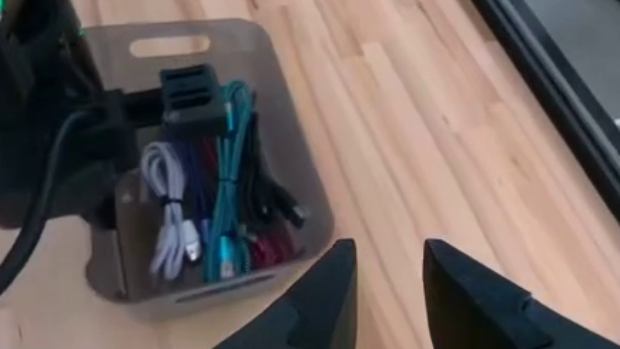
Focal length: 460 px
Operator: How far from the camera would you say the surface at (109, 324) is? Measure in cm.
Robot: 32.1 cm
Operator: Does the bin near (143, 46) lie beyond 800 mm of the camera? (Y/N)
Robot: N
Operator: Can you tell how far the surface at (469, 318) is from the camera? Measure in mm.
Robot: 75 mm
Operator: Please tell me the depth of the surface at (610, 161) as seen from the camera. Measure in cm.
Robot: 40.9 cm
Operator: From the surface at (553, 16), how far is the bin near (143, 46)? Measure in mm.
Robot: 1841 mm
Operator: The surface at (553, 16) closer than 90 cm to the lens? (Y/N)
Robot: N
